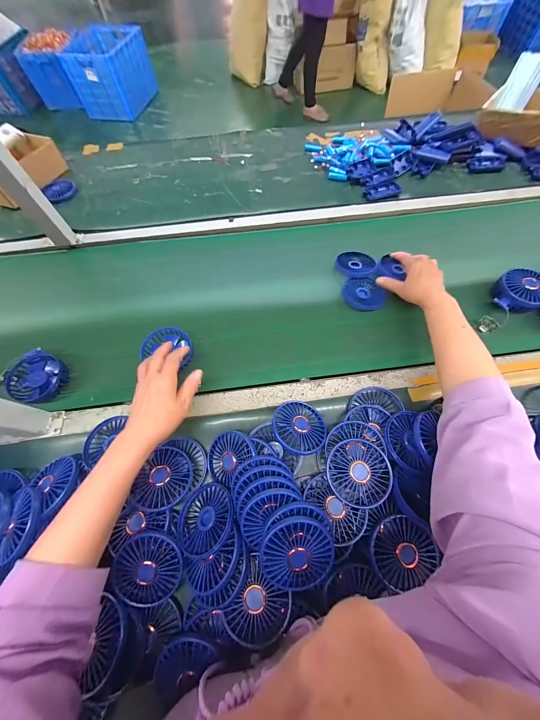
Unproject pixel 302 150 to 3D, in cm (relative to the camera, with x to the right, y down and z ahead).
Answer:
(9.4, -59.8, 73.8)

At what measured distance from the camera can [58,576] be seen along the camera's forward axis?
24.4 cm

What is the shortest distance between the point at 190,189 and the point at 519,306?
78.2cm

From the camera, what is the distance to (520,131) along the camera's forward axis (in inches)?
25.74

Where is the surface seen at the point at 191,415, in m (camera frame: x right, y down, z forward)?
(-0.132, 0.092, 0.434)

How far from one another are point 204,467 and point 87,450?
187 millimetres

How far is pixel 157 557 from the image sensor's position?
0.335 m

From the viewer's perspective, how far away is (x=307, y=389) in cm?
45.4

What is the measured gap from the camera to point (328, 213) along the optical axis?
0.641m

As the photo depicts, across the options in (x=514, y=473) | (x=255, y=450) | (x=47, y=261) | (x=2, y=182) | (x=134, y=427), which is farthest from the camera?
(x=47, y=261)

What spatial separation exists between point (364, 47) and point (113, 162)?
2.290 metres

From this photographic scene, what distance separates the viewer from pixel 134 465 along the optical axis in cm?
30.8

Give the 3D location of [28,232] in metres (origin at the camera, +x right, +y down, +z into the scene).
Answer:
(-0.581, -0.308, 0.623)

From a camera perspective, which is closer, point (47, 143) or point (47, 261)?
point (47, 261)

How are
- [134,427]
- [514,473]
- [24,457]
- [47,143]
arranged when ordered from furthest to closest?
1. [47,143]
2. [24,457]
3. [134,427]
4. [514,473]

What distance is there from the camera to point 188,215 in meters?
0.656

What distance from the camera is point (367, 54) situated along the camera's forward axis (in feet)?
6.127

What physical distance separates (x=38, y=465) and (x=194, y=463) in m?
0.255

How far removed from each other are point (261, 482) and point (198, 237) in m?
0.590

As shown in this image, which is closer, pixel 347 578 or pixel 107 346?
pixel 347 578

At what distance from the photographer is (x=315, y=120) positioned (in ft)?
6.496

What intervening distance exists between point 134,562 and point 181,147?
3.330 ft

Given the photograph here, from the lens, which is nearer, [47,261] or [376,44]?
[47,261]
